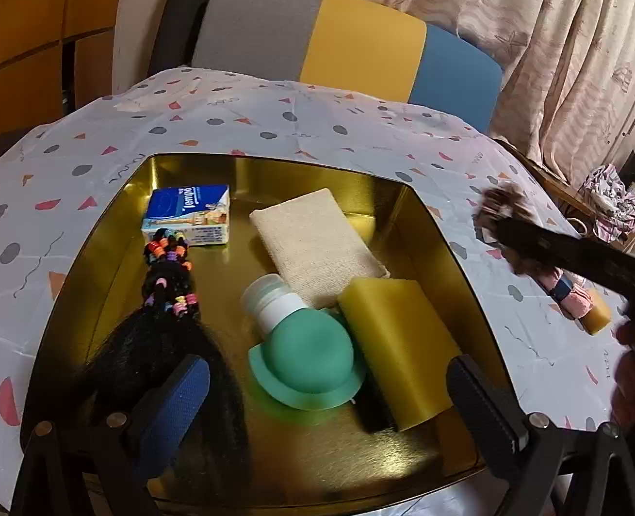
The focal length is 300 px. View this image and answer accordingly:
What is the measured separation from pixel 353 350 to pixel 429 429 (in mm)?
82

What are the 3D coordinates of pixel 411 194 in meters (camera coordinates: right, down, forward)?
(0.097, -0.066, 0.295)

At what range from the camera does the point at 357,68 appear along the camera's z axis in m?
0.84

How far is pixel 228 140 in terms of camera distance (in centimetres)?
39.5

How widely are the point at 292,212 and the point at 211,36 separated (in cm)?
91.0

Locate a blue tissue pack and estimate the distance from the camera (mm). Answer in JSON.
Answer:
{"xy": [187, 217], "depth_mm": 222}

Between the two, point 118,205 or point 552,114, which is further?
point 552,114

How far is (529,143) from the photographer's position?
992mm

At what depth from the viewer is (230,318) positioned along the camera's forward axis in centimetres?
20.2

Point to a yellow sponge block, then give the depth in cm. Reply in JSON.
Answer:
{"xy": [398, 343], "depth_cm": 16.5}

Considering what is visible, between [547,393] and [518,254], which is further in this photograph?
[547,393]

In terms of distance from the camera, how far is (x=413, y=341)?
0.17 meters

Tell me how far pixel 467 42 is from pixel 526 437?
132.7 centimetres

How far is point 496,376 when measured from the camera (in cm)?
15.9

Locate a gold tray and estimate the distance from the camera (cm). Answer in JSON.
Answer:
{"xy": [106, 280], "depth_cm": 18.5}

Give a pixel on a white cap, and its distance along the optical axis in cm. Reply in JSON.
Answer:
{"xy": [278, 310], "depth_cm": 17.6}

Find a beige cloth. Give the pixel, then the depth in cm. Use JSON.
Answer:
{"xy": [320, 246], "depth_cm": 24.2}

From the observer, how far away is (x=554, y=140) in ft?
3.25

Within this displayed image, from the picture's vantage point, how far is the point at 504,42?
794 mm

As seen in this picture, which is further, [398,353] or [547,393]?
[547,393]

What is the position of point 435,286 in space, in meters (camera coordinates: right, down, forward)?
(0.103, 0.025, 0.244)

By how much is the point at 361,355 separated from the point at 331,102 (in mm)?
623
